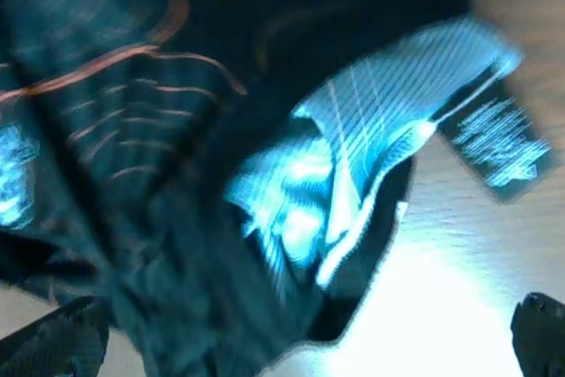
alignment offset from the gripper's centerline to the jersey at <147, 165>: left by 60 mm / up by 2 mm
